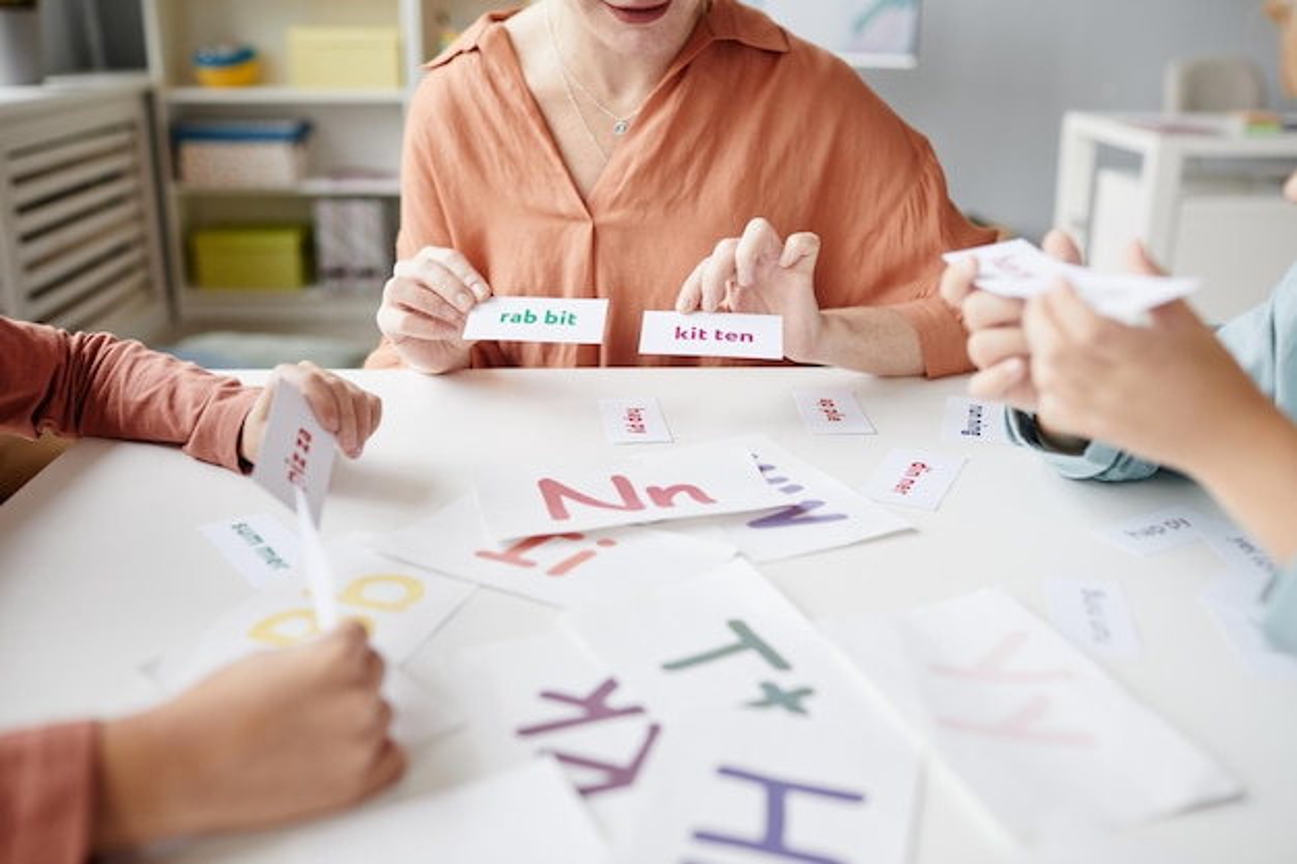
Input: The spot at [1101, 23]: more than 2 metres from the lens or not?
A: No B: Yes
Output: B
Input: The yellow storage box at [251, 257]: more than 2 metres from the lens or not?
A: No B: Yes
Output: B
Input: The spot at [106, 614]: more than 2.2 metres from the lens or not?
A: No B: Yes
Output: A
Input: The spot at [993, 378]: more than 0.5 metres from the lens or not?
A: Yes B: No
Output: A
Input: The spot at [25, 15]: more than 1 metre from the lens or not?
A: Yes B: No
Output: A
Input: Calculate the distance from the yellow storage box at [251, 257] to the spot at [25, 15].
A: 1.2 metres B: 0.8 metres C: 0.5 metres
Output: B
